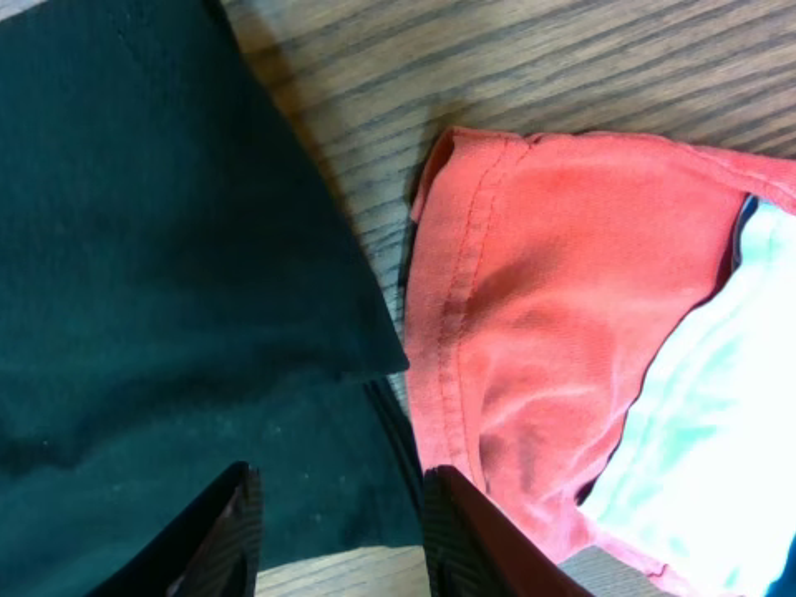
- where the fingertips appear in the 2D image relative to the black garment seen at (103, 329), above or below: below
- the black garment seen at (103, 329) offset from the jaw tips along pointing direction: 6.9 cm
